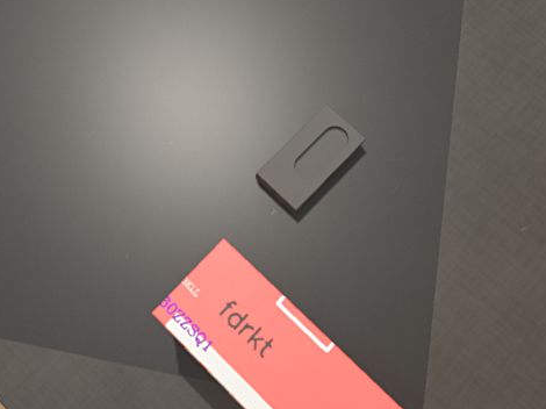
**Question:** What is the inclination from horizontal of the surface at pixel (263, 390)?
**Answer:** 0 degrees

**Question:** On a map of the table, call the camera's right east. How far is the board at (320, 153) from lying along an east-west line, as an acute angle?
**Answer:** 46 degrees

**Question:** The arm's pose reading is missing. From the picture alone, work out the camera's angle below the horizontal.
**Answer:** 77 degrees

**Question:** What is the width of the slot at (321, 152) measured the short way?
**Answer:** 1.9 centimeters

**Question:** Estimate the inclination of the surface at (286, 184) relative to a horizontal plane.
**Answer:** 0 degrees

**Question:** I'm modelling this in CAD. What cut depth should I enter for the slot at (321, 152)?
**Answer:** 0.3 centimeters

